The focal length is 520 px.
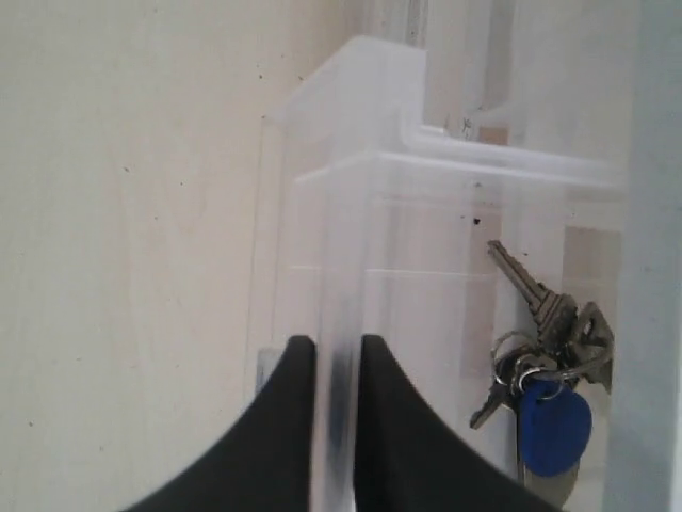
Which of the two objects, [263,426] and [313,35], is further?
[313,35]

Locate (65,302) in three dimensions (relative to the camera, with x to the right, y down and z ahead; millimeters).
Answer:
(-143, 36, 277)

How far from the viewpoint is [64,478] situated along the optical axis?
0.275 meters

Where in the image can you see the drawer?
(352, 204)

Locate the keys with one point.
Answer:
[547,341]

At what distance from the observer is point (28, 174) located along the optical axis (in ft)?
0.889

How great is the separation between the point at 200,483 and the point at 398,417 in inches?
1.24

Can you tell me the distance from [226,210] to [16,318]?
0.119 meters

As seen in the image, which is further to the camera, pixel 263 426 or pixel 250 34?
pixel 250 34

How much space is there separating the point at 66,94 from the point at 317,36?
14.6cm

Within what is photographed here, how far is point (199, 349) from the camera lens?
30.1 centimetres

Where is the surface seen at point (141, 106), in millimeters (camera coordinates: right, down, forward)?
(-109, -70, 291)

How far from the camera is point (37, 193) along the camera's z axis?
0.893ft

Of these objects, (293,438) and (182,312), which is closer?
(293,438)

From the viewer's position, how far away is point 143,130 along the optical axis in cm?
29.1

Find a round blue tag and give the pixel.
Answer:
(556, 429)

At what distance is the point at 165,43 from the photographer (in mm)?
296

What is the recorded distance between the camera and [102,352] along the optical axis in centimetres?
28.3

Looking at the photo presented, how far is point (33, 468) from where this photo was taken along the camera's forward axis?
0.270 metres

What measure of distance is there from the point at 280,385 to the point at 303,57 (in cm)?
26.8
